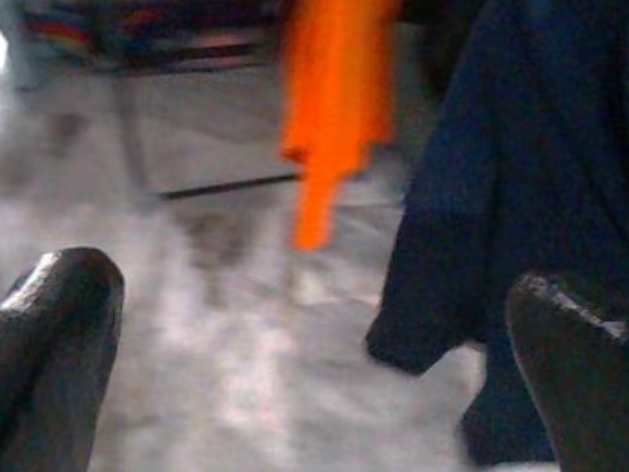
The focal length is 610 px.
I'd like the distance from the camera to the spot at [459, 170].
~367 mm
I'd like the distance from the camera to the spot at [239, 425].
~897 mm
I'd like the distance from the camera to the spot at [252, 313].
~1080 mm
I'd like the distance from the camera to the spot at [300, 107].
~927 mm
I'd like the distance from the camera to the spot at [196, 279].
~1140 mm
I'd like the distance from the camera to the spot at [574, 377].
~85 mm
